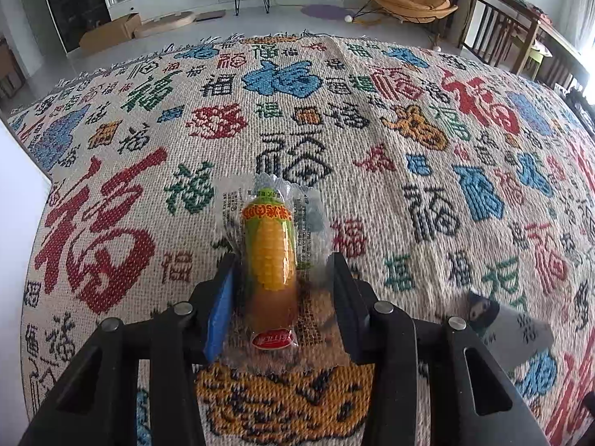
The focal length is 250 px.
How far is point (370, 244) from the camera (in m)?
0.130
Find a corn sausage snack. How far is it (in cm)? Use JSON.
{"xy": [270, 308], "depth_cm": 10.1}
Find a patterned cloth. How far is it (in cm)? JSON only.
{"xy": [455, 175], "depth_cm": 15.5}
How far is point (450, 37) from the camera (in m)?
1.554
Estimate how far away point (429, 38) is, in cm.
154.9
